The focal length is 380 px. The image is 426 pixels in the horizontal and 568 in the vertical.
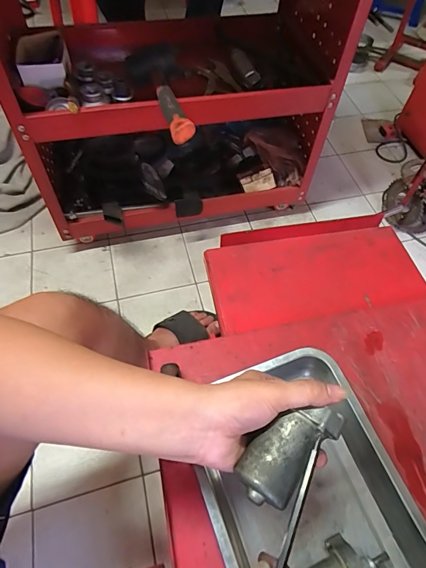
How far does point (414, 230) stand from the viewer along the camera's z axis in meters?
1.081

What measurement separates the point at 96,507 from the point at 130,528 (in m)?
0.073

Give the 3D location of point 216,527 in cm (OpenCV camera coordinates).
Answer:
(0.4, 24.8, 40.3)

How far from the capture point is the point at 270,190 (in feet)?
3.320

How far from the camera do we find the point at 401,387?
0.527 meters

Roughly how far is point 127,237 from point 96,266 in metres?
0.117

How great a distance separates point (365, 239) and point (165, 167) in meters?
0.603

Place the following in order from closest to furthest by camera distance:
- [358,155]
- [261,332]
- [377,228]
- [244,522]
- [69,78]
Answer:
1. [244,522]
2. [261,332]
3. [377,228]
4. [69,78]
5. [358,155]

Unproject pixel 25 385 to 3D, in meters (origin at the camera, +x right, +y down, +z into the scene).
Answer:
(-0.142, 0.076, 0.301)

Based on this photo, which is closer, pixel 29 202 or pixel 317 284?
pixel 317 284

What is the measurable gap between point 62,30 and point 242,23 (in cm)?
44.8

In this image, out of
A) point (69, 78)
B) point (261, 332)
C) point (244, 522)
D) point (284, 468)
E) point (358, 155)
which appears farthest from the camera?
point (358, 155)

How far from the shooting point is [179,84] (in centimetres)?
84.0

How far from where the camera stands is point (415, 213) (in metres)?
1.013

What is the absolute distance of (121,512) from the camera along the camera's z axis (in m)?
0.730

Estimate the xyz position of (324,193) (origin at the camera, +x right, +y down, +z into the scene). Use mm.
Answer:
(343, -280, 1137)

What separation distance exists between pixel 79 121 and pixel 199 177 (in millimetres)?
393

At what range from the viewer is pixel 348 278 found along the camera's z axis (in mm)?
621

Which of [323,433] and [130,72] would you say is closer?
[323,433]

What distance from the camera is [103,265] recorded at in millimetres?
1015

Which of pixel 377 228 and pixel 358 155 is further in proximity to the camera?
pixel 358 155

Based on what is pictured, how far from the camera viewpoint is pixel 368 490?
1.514 ft

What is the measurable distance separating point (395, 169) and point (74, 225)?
99.6 centimetres
